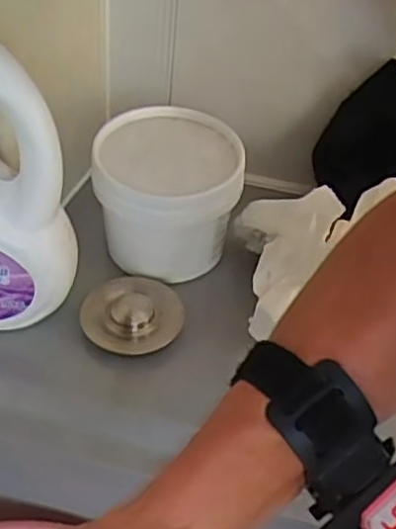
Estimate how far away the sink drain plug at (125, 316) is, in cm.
56.6
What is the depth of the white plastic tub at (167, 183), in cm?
60.3
